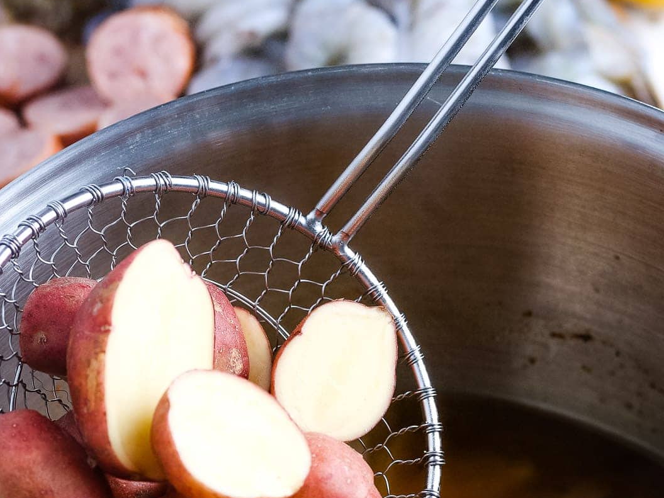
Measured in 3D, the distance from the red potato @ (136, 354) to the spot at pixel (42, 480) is 3.9 centimeters.
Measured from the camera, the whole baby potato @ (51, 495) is 38.6 centimeters away.
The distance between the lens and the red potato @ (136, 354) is 39.0 centimeters.
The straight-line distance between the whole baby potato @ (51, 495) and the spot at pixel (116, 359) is 3.7 centimeters.
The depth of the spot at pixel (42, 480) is 38.6 centimeters.
